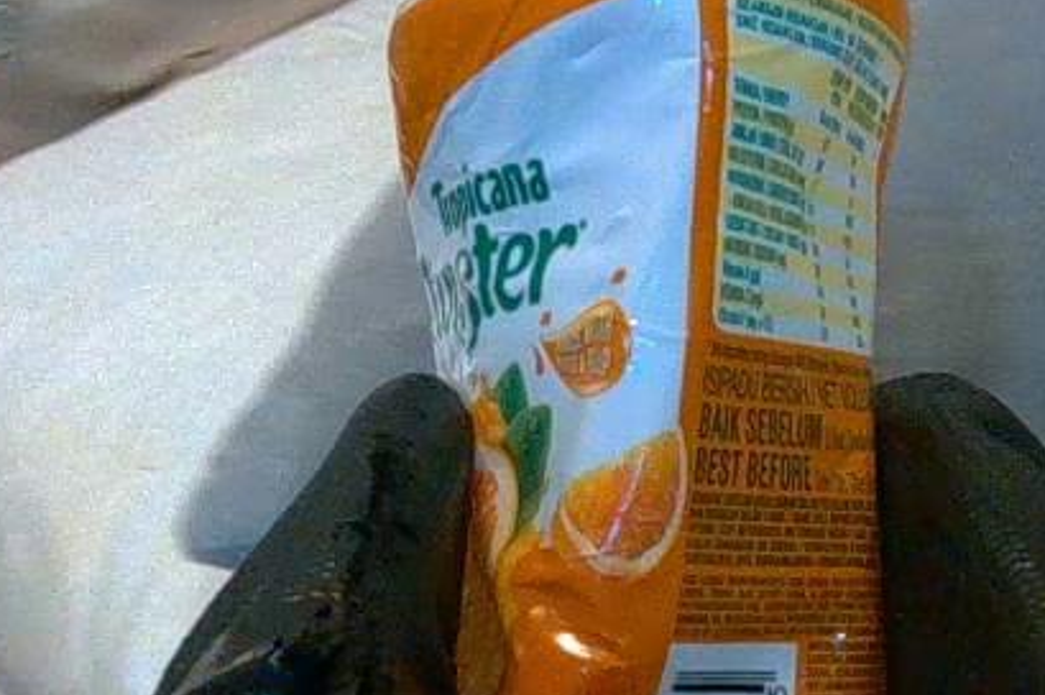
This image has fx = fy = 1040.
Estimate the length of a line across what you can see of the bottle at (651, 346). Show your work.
Physical span ≈ 4.0 cm
Edge pixels: (436, 355), (870, 337)
Apparent span = √((870 − 436)² + (355 − 337)²) = 434 px
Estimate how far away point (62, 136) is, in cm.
85.5
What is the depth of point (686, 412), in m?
0.081
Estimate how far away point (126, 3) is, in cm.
85.6
